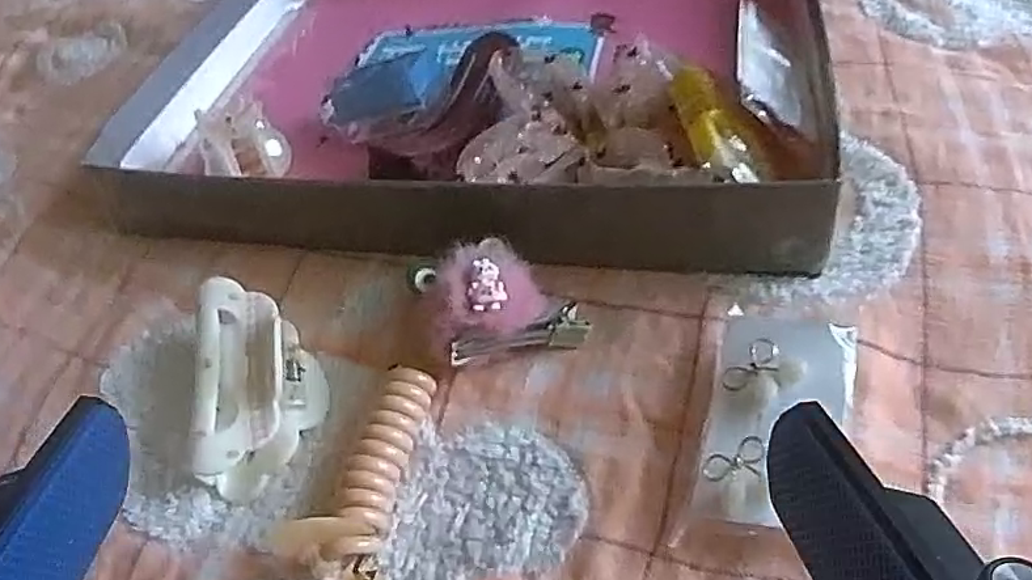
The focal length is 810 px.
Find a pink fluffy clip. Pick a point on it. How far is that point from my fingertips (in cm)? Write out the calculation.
Where the fingertips would meet: at (455, 408), depth ≈ 12.9 cm
Pink fluffy clip: at (487, 290), depth ≈ 24.3 cm
Forward = object depth - fingertip depth = 24.3 - 12.9 = 11.4 cm
Right of the fingertips ≈ 1.1 cm
Down from the fingertips ≈ -0.5 cm
Straight-line distance = √(forward² + right² + down²) = √(11.4² + 1.1² + (-0.5)²) = 11.5 cm
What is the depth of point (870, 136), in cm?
29.2
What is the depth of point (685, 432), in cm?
22.3
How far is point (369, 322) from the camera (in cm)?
28.1
